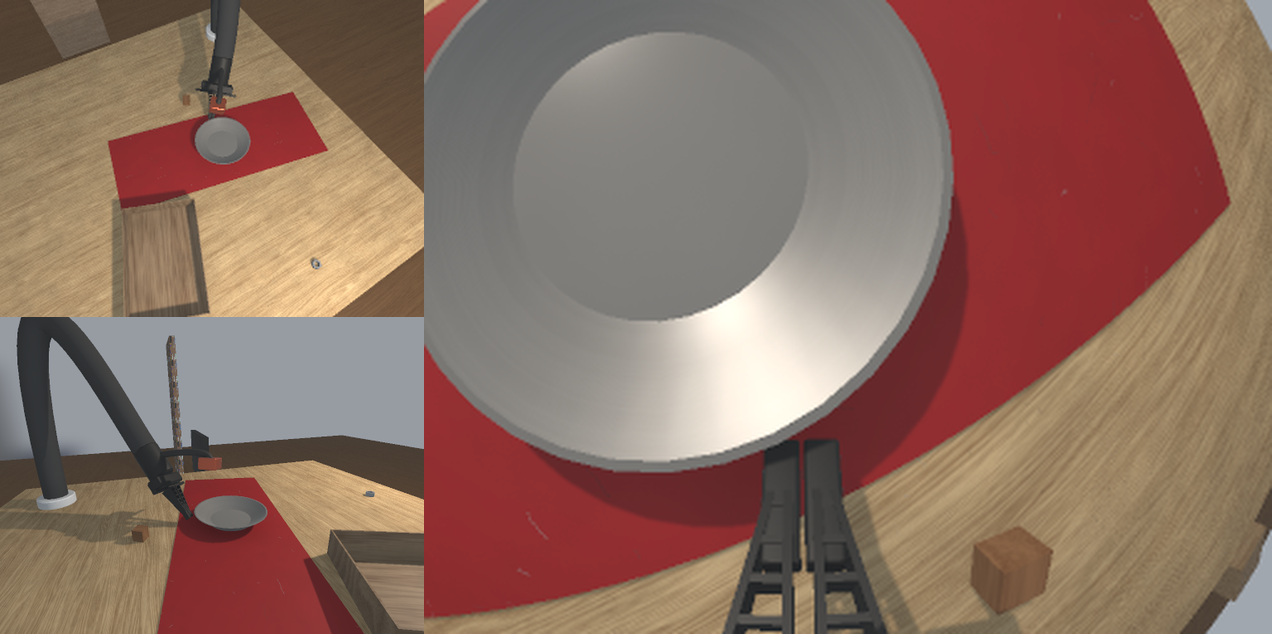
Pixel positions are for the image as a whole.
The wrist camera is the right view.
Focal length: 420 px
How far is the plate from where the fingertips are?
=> 0.078 metres
